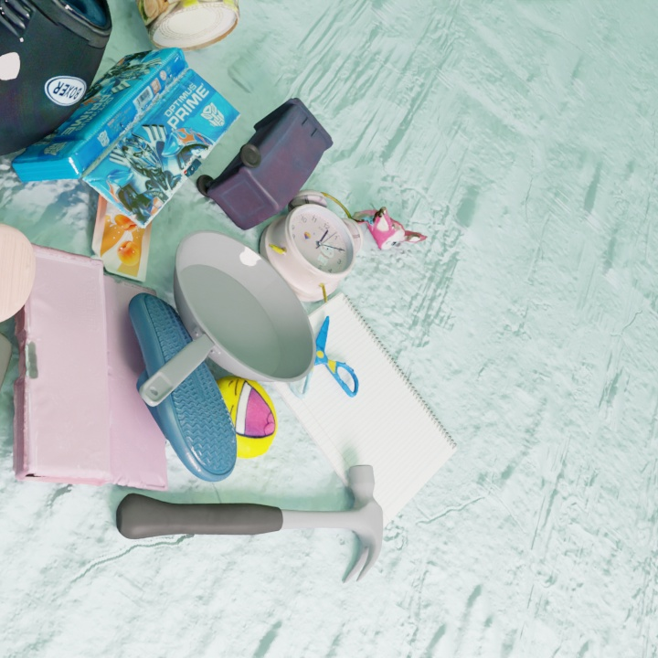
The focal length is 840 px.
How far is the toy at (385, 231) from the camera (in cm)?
113.3
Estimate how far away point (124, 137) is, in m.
0.900
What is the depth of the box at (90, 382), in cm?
82.7
